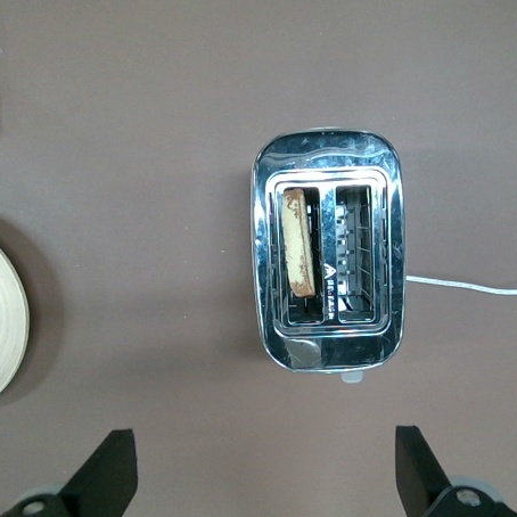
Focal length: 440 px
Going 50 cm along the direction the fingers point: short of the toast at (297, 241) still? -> No.
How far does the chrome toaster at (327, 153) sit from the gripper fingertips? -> Roughly 321 mm.
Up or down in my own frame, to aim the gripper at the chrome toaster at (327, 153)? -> The gripper should go up.
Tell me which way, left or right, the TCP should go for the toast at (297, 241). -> It's right for the toast at (297, 241).
